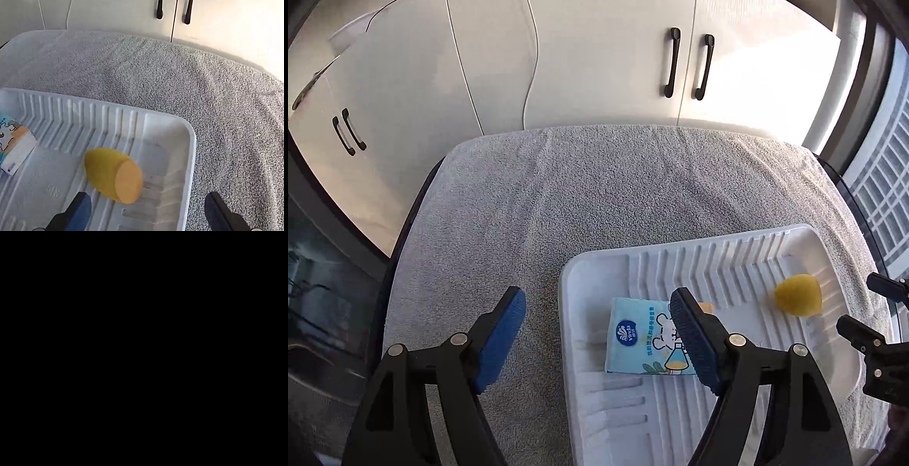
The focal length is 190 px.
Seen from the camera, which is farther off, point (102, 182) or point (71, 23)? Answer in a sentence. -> Between point (102, 182) and point (71, 23), the one lying at greater depth is point (71, 23).
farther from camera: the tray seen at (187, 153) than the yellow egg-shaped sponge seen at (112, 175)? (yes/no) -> Yes.
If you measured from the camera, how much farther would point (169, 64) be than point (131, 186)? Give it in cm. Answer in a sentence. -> Compared with point (131, 186), point (169, 64) is farther from the lens by 15 centimetres.
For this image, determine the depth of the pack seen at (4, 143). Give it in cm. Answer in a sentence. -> The camera is separated from the pack seen at (4, 143) by 16 centimetres.
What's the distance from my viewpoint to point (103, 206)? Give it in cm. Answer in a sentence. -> The camera sees point (103, 206) at a depth of 16 centimetres.
